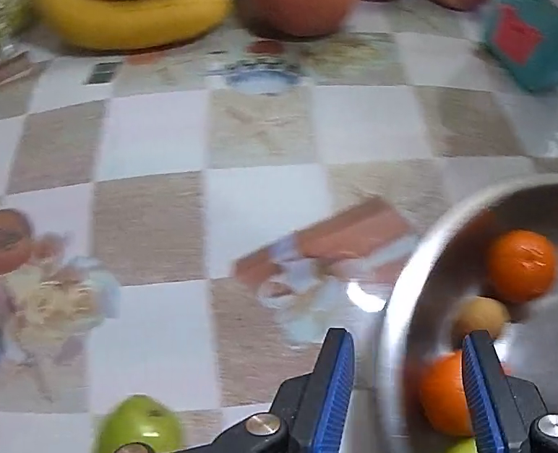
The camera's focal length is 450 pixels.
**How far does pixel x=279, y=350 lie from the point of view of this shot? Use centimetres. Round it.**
20 cm

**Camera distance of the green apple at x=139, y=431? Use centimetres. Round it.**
15 cm

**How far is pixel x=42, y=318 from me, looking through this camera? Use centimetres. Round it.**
21 cm

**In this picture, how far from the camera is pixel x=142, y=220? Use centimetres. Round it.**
23 cm

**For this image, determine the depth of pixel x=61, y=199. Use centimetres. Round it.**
24 cm

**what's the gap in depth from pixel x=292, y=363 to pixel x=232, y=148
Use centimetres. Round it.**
5 cm

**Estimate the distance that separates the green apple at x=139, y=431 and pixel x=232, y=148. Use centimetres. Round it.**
16 cm

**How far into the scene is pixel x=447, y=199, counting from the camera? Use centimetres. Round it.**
24 cm

